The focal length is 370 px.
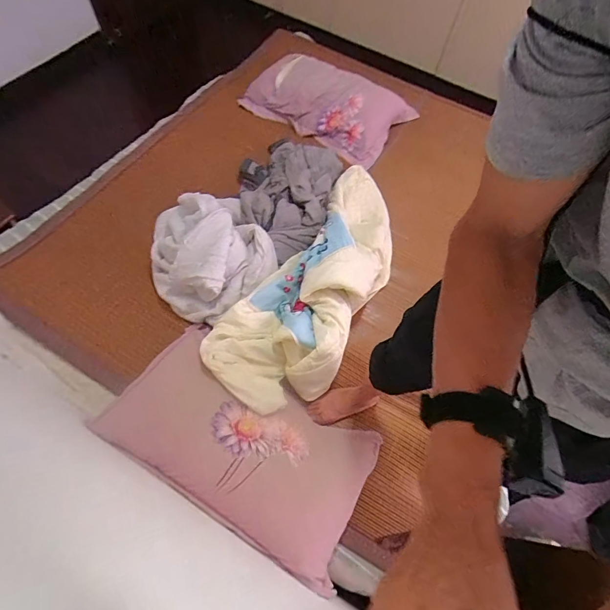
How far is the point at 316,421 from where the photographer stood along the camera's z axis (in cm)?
115.0

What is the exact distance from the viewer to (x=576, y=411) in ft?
1.334

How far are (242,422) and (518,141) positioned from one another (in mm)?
901

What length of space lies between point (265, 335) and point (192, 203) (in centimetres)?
49.6

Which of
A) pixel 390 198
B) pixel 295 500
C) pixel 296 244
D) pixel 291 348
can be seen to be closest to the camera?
pixel 295 500

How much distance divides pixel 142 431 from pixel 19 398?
375 millimetres

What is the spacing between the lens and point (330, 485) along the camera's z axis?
3.458 feet

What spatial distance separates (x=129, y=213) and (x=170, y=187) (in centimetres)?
21.5

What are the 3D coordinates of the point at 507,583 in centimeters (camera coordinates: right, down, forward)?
(11.5, 15.8, 21.2)

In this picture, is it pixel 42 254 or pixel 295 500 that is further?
pixel 42 254

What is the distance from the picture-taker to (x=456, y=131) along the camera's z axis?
1818 mm

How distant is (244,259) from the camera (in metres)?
1.203

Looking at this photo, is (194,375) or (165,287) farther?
(165,287)

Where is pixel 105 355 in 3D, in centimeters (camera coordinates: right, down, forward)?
(-63.5, 16.0, 118.8)

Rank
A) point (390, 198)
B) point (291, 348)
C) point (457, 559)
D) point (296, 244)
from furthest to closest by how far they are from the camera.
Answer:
1. point (390, 198)
2. point (296, 244)
3. point (291, 348)
4. point (457, 559)

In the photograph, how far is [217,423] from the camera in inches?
38.13

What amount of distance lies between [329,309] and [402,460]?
0.503m

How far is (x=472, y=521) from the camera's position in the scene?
23.2cm

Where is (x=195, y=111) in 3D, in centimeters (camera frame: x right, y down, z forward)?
(-47.5, -84.1, 162.1)

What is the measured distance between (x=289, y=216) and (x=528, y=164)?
108.0cm

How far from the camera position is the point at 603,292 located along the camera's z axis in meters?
0.309

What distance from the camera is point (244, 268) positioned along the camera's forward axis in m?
1.206

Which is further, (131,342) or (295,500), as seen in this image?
(131,342)
